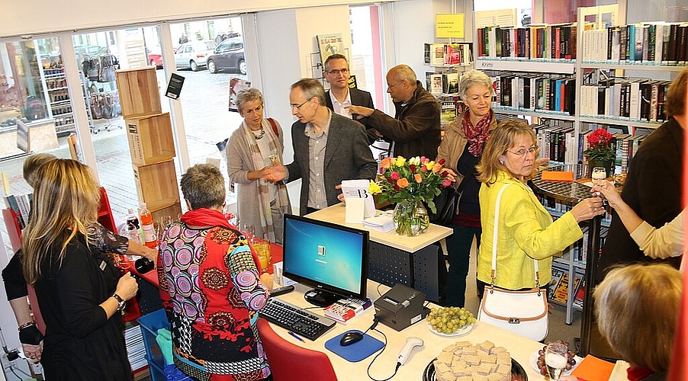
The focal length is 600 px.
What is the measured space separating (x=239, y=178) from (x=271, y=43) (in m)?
1.87

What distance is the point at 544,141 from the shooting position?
468cm

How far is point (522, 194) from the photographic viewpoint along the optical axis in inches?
105

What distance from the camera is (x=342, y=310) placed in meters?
2.81

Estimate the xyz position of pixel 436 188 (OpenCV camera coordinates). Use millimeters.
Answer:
(460, -9, 3004)

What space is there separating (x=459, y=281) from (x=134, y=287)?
211cm

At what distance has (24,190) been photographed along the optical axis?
435cm

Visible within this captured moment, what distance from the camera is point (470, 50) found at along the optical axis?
248 inches

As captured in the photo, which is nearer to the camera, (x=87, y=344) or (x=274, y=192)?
(x=87, y=344)

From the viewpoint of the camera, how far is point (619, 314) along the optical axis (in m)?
1.48

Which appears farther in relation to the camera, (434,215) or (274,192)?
(274,192)

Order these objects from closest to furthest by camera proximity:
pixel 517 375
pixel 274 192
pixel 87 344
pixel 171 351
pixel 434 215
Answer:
pixel 517 375
pixel 87 344
pixel 171 351
pixel 434 215
pixel 274 192

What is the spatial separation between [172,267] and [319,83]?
1.77 meters

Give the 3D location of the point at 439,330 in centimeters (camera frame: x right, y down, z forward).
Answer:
(40, 59, 255)

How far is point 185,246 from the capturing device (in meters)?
2.48

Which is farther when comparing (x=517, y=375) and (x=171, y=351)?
(x=171, y=351)

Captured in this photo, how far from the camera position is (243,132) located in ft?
14.7

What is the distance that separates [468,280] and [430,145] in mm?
1272

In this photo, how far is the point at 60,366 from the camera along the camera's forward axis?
2607 millimetres

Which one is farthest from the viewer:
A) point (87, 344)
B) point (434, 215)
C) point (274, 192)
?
point (274, 192)

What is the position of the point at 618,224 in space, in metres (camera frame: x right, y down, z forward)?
(1.28, 0.16, 2.83)

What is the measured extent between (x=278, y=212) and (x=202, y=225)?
7.65ft

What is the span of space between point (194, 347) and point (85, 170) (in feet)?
2.97
